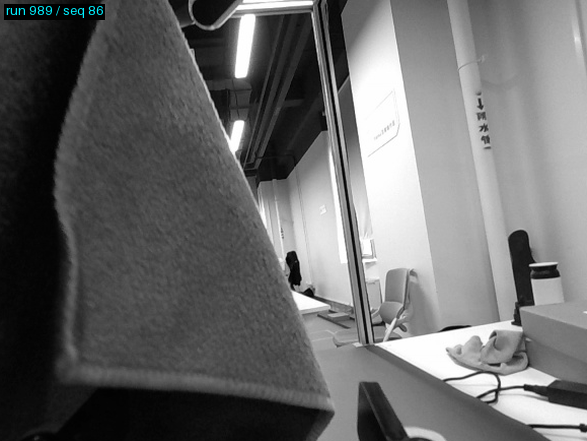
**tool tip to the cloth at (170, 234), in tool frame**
Left 2.3 centimeters / up 6.7 centimeters / back 2.6 centimeters.

